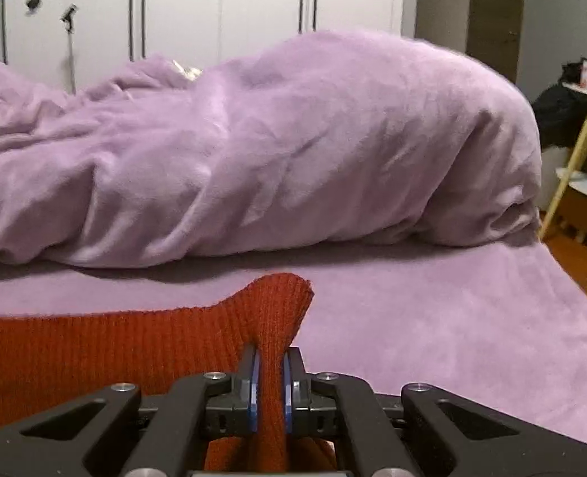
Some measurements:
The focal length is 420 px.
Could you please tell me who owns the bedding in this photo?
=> I'm sorry, but the photo can't show who owns the bedding.
Estimate the extra distance from the camera to the spot at pixel (321, 4) compared with the big rumpled purple duvet @ (208, 146). Round it.
=> around 1.26 m
From where this photo was taken, how far away is the spot @ (581, 142)? Round it.
=> around 1.43 m
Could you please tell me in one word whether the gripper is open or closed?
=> Closed
camera to the purple bed sheet @ (461, 326) longer than camera to the spot at pixel (373, 50)? Return a boolean.
=> false
the depth at the spot at pixel (404, 272)? Round it.
=> around 0.43 m
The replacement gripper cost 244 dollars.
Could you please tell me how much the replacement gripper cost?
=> The replacement gripper cost 244 dollars.
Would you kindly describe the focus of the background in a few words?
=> Slightly soft and blurry
